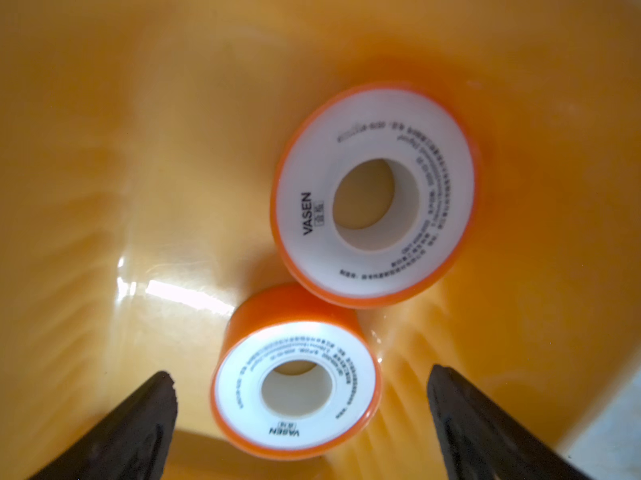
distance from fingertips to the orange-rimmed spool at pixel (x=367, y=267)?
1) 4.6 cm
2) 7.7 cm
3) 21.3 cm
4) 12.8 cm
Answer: 1) 4.6 cm
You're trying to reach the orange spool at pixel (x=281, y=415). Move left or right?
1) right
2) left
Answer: 2) left
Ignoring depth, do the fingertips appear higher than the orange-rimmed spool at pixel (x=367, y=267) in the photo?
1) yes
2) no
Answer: 2) no
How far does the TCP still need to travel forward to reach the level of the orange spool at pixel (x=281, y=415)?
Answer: 1.2 cm
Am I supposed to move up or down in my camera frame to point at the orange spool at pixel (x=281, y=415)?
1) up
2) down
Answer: 2) down
